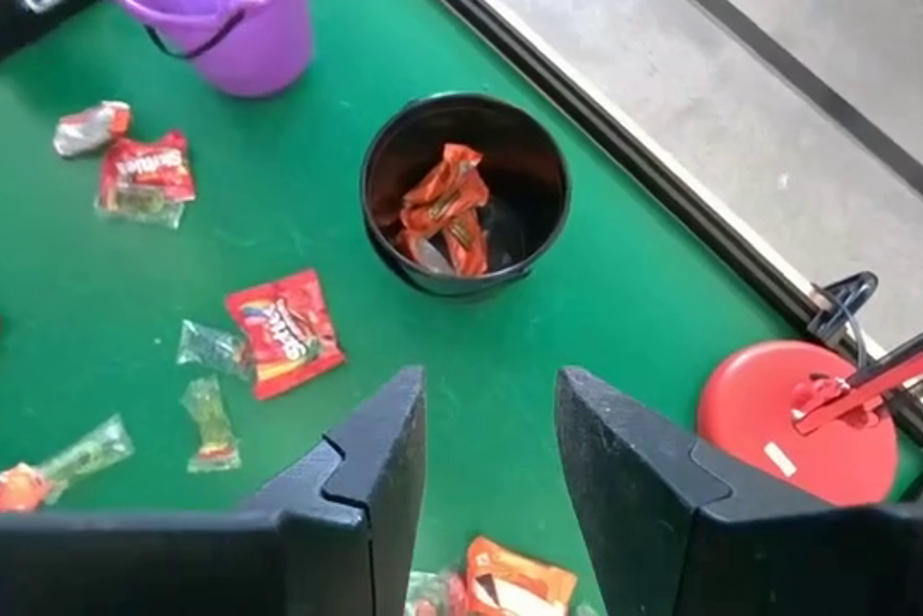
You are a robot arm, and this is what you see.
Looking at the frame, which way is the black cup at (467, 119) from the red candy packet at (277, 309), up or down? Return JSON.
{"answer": "up"}
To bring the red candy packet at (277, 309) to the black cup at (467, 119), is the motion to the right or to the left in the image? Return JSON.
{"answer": "right"}
